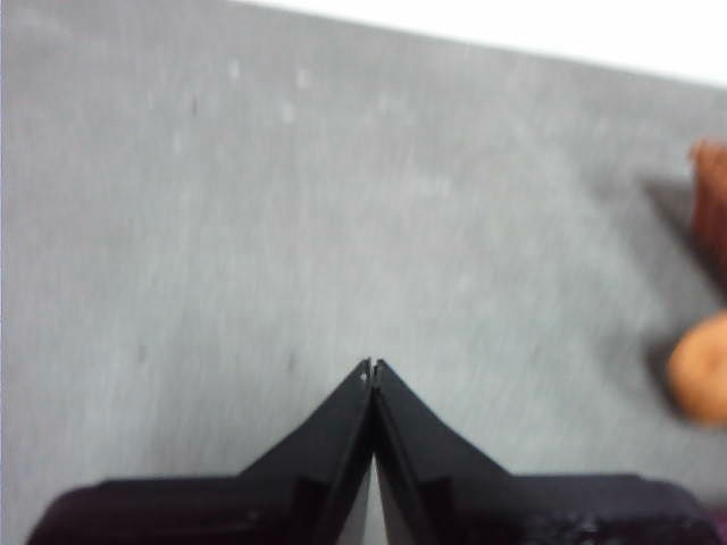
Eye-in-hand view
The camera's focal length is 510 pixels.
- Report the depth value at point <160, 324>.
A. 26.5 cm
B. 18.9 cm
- A. 26.5 cm
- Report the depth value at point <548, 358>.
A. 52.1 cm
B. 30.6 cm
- B. 30.6 cm
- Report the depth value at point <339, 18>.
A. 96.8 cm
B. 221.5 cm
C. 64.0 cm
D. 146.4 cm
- C. 64.0 cm
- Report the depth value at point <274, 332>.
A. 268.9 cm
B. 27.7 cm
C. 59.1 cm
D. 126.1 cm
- B. 27.7 cm
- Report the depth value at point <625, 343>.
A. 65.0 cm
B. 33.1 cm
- B. 33.1 cm
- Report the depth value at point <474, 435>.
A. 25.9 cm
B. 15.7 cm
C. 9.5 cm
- A. 25.9 cm
